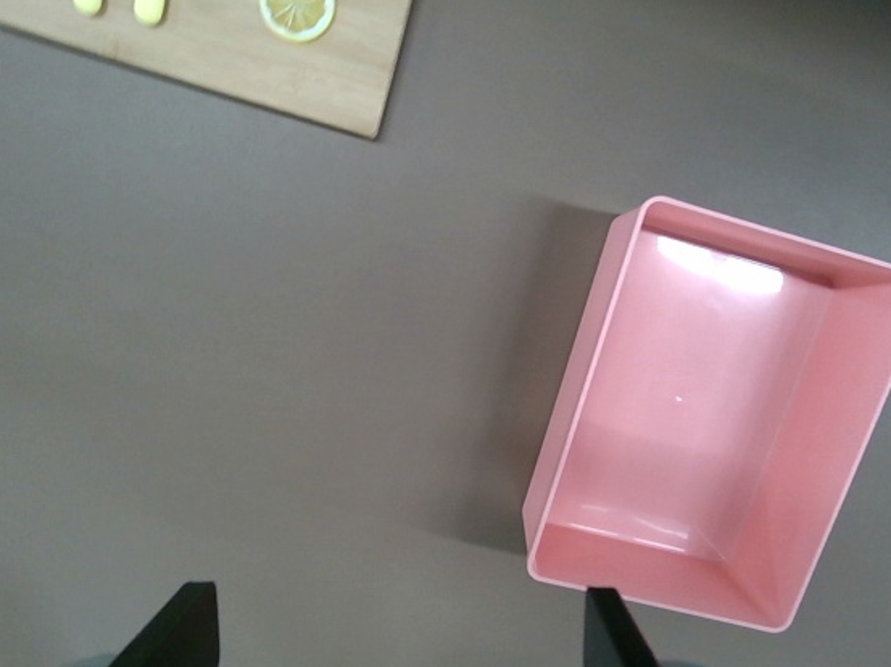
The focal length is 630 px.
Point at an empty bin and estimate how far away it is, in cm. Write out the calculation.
Position in the image: (574, 419)
Edge pixels: (661, 607), (778, 232)
Size in pixels = sqrt((778 - 661)^2 + (607 - 232)^2) = 393 px
Real size ≈ 32.5 cm
Distance from the camera = focal length * real size / size in pixels = 630 * 32.5 / 393 = 52.1 cm
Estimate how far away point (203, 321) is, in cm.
56.7
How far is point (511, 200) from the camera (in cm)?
55.3
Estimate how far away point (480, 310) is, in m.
0.57
